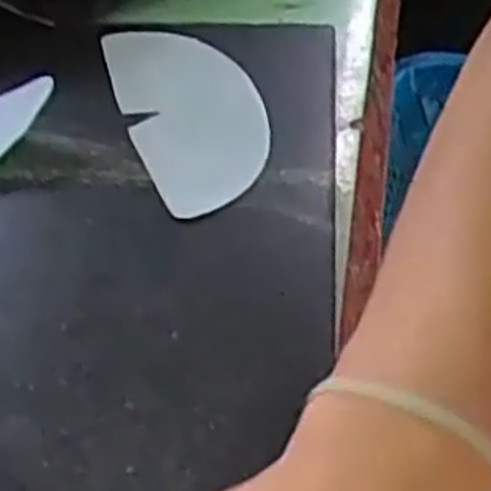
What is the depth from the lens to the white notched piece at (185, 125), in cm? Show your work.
Edges: (137, 31), (207, 214)
True span parallel to the image plane ≈ 9.8 cm
Apparent span = √((207 − 137)² + (214 − 31)²) = 196 px
Focal length ≈ 920 px
Distance = focal length × true span / apparent span = 920 × 9.8 / 196 = 46.0 cm
